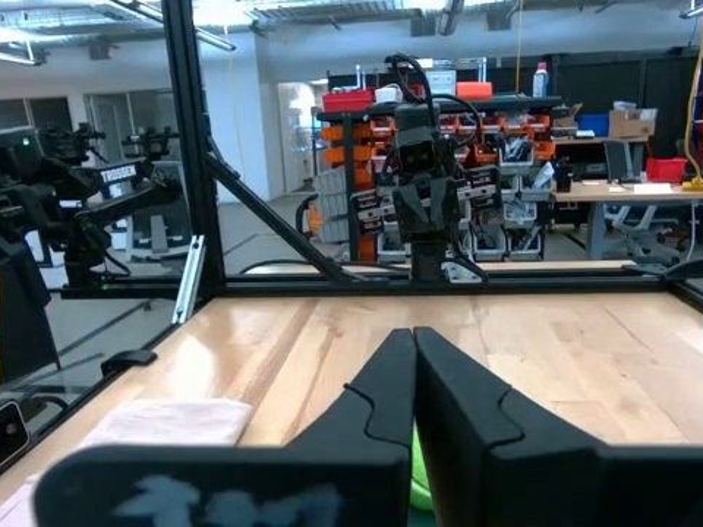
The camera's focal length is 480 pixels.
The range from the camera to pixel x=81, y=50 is 16 ft.
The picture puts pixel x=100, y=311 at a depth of 11 ft.
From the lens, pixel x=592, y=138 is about 11 ft away.
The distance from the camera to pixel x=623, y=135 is 11 ft.
